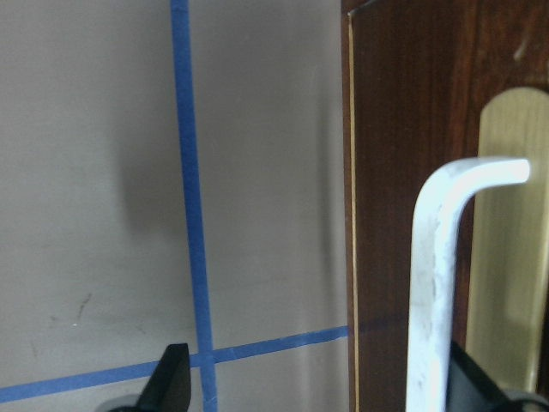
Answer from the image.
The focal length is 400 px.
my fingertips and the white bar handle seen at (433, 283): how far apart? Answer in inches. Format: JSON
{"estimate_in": 2.3}
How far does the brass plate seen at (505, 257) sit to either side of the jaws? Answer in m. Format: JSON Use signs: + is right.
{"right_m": 0.068}
